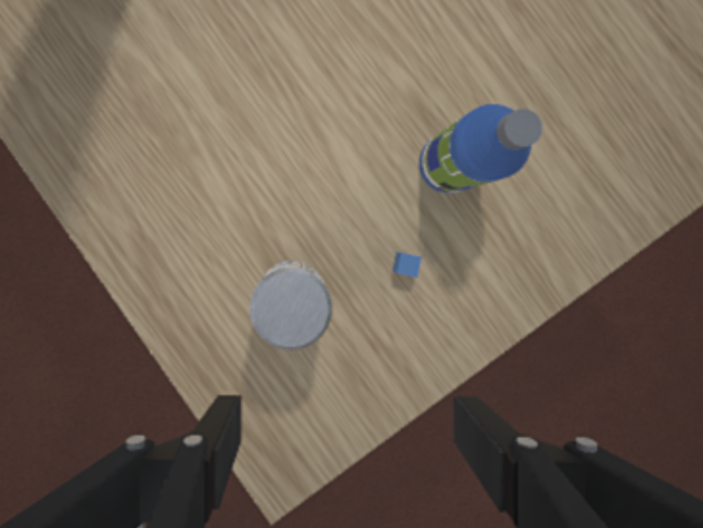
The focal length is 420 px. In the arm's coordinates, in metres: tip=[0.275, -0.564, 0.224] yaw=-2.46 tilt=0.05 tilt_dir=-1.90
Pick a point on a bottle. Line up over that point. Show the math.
Bottle: at (480, 149)
Spot straight below the gripper: (315, 308)
Gap right in the image ~ 0.142 m
Gap up in the image ~ 0.137 m
Image right, in the arm's axes = (cos(yaw), sin(yaw)) = (cos(-2.46), sin(-2.46)) = (-0.777, -0.630)
Image up, in the arm's axes = (-sin(yaw), cos(yaw)) = (0.630, -0.777)
Move = gap right * image right + gap up * image up = 0.142 * (-0.777, -0.630) + 0.137 * (0.630, -0.777) = (-0.024, -0.196) m
Target = tip + move = (0.275, -0.564) + (-0.024, -0.196) = (0.251, -0.760) m
Distance to move = sqrt((-0.024)**2 + (-0.196)**2) = 0.197 m
Lined up already (within 0.02 m)? 0.197 >= 0.02, so no
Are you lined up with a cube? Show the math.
Cube: at (407, 264)
Spot straight below the gripper: (315, 308)
Gap right in the image ~ 0.106 m
Gap up in the image ~ 0.031 m
Image right, in the arm's axes = (cos(yaw), sin(yaw)) = (cos(-2.46), sin(-2.46)) = (-0.777, -0.630)
Image up, in the arm's axes = (-sin(yaw), cos(yaw)) = (0.630, -0.777)
Move = gap right * image right + gap up * image up = 0.106 * (-0.777, -0.630) + 0.031 * (0.630, -0.777) = (-0.063, -0.091) m
Target = tip + move = (0.275, -0.564) + (-0.063, -0.091) = (0.212, -0.655) m
Distance to move = sqrt((-0.063)**2 + (-0.091)**2) = 0.111 m
Lined up (within 0.02 m)? 0.111 >= 0.02, so no
